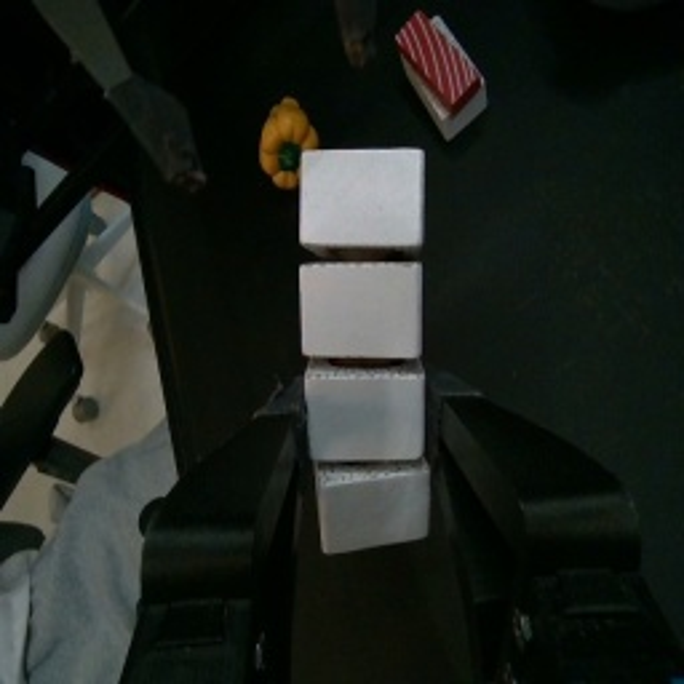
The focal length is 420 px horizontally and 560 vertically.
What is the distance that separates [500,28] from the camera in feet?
1.119

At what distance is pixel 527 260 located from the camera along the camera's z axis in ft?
0.917

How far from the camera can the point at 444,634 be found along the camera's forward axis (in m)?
0.239

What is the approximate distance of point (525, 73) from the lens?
1.048 feet

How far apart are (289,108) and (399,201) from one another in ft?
0.909

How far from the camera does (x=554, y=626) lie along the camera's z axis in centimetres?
6.8

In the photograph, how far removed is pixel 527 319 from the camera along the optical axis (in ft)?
0.882

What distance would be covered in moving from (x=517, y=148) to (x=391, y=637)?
26.4 cm

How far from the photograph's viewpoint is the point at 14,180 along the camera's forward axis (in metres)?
0.535

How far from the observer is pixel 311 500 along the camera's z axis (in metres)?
0.297

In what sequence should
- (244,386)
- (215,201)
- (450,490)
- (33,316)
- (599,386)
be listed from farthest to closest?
(33,316), (215,201), (244,386), (599,386), (450,490)

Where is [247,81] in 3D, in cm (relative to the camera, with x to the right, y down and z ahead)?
(-10.8, -21.6, 46.6)

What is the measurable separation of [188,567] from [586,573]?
0.224 ft

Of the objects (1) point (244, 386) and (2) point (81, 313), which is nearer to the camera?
(1) point (244, 386)

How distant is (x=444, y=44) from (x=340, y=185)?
0.250 metres

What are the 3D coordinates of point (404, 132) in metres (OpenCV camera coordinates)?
(0.051, -0.131, 0.352)

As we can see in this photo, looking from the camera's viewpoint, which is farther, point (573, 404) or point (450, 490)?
point (573, 404)
